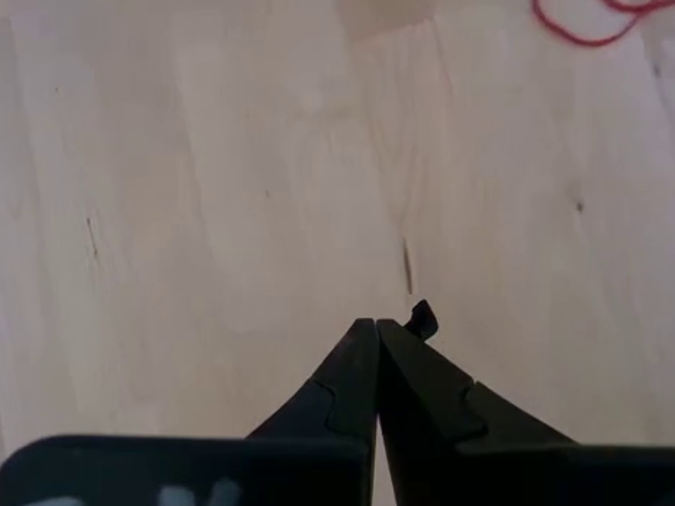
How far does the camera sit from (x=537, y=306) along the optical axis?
0.23m

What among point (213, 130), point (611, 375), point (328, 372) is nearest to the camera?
point (328, 372)

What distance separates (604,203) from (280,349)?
0.17m

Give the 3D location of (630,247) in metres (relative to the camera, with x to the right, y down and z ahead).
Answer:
(0.140, -0.003, 0.232)

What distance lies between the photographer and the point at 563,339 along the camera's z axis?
231mm

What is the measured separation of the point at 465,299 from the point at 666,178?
112 mm

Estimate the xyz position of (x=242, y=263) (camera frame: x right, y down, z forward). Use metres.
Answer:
(-0.050, 0.005, 0.246)

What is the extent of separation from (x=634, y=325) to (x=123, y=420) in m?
0.26

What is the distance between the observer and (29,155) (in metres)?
0.26

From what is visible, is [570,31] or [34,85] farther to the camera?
[34,85]

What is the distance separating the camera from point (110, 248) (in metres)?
0.25

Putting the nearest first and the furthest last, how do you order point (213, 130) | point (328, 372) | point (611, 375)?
point (328, 372) → point (611, 375) → point (213, 130)

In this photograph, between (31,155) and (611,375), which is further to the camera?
(31,155)

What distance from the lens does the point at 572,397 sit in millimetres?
229

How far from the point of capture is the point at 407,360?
82 mm

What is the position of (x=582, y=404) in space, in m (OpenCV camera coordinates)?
(0.116, 0.072, 0.228)

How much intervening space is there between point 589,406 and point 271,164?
0.645 feet

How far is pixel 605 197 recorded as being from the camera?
23.4cm

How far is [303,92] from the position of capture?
25.0 centimetres

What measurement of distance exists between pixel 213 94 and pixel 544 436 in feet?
0.79

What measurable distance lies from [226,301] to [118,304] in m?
0.06

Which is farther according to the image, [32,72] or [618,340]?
[32,72]

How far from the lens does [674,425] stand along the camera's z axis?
224mm
